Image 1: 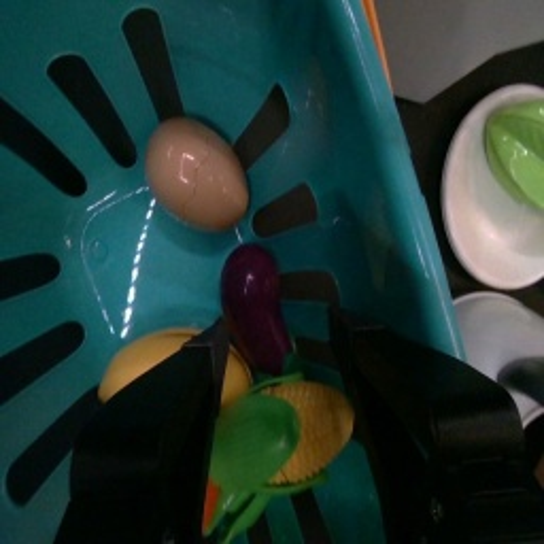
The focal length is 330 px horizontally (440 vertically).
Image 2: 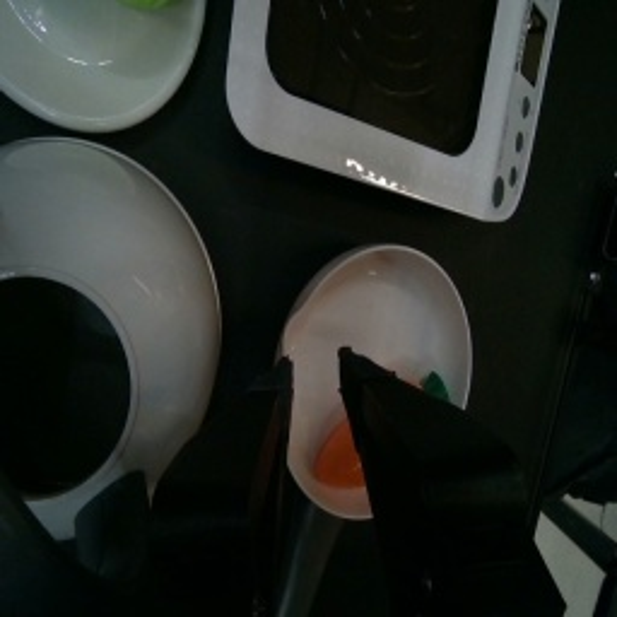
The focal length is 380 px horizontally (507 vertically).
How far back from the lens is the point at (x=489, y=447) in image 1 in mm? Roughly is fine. 71
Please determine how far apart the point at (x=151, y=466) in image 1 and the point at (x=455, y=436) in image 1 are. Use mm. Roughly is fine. 65
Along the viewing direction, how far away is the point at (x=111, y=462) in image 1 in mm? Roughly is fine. 69
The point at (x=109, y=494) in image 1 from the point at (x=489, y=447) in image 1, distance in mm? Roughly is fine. 81
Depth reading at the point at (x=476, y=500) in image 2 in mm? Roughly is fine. 71
